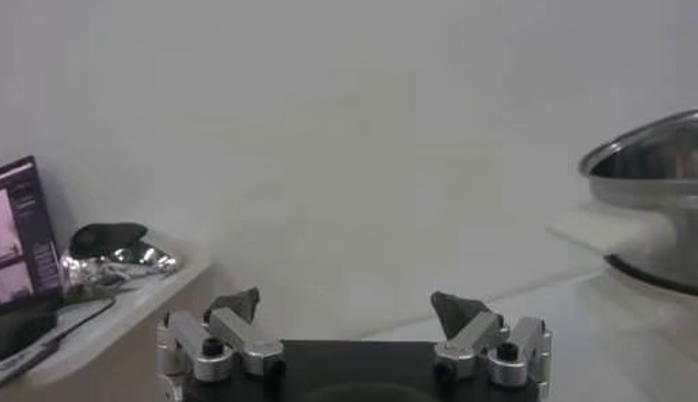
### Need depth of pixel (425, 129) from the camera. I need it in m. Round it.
0.68 meters

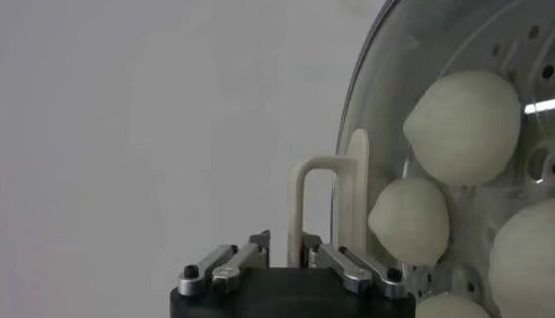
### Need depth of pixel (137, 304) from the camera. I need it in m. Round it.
0.50 meters

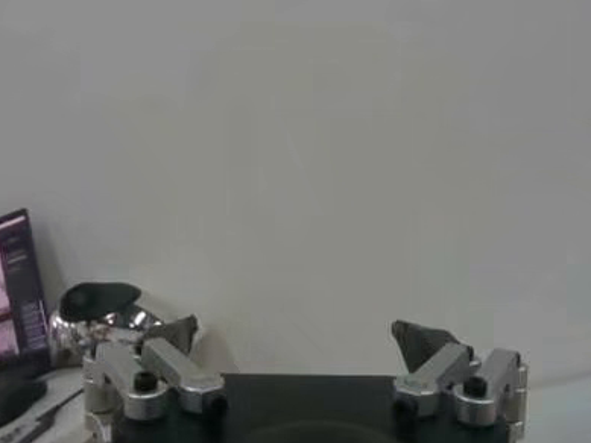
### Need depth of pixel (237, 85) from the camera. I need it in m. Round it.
0.73 meters

